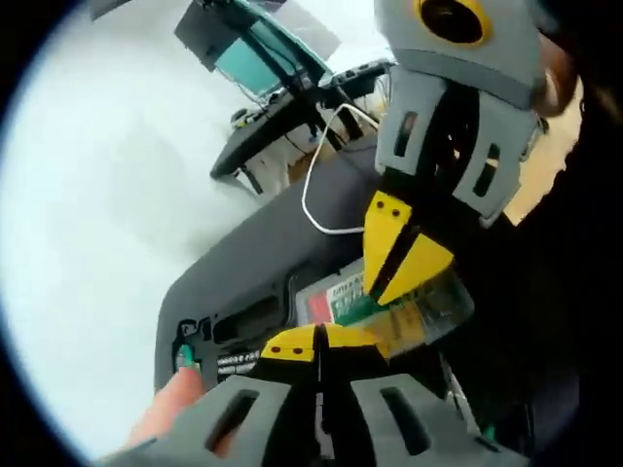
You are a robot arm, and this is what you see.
From the look of it, the black monitor stand at (263, 136) is 82 centimeters from the camera.
Along the camera's viewing axis, the point at (317, 272) is 16 centimeters out.
Straight-line distance, the point at (318, 184) to the point at (432, 292): 22 centimeters.
Of the point at (318, 184) and the point at (373, 281), the more distant from the viewpoint is the point at (318, 184).
